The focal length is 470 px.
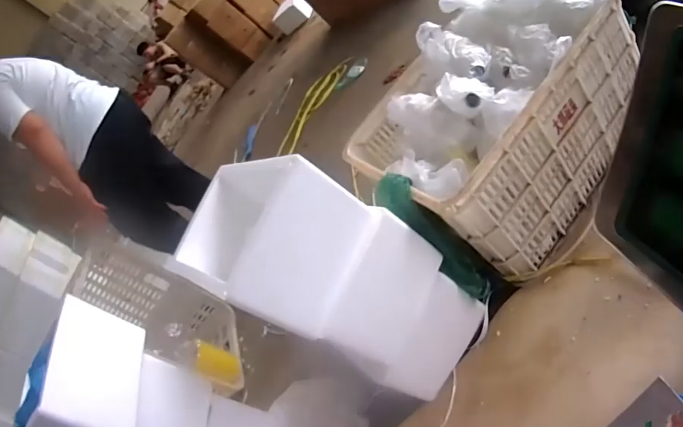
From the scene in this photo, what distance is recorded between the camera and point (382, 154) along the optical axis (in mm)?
1050

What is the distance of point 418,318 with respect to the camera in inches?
30.85

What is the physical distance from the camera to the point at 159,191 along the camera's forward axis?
4.541ft

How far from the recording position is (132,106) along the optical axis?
4.409ft

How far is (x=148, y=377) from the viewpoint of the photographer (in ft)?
2.44

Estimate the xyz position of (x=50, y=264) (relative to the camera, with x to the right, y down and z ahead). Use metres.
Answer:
(-1.130, 0.157, 1.528)

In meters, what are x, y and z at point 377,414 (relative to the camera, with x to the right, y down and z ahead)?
(0.072, 0.416, 0.899)

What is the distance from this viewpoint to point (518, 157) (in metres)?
0.73

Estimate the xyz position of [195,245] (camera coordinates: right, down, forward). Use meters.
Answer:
(-0.269, 0.054, 0.824)

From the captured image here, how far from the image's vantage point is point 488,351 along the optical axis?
2.685 feet

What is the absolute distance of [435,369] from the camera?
82.3 centimetres

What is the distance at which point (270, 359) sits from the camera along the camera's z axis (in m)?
1.44
